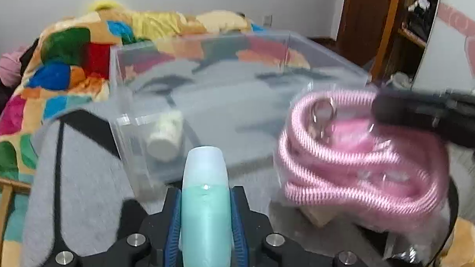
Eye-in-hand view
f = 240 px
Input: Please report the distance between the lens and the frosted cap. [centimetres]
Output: 12.5
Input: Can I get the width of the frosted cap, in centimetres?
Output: 2.2
